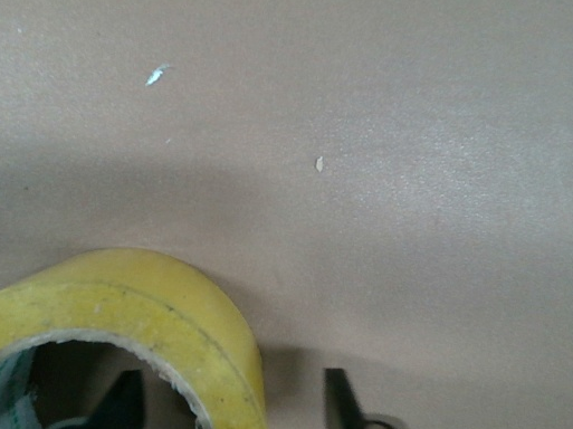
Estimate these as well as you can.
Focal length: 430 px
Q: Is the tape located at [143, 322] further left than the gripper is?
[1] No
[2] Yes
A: [2] Yes
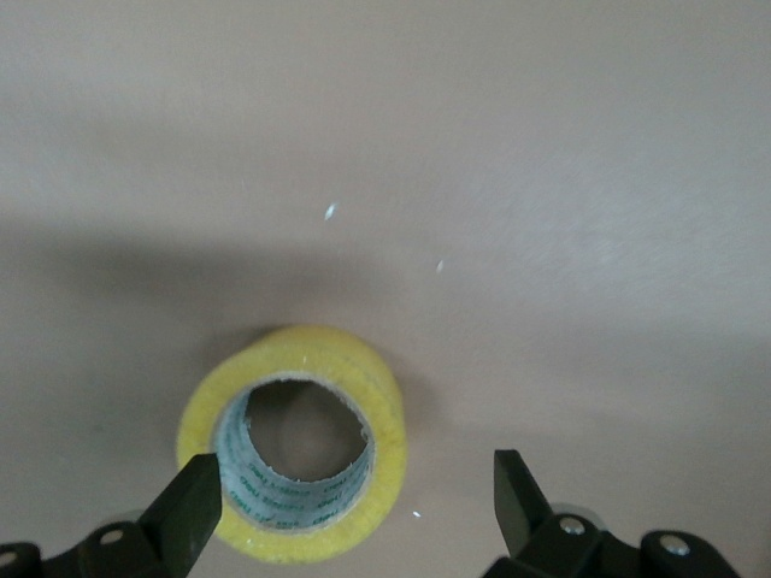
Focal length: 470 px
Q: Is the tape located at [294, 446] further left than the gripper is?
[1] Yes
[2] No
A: [1] Yes
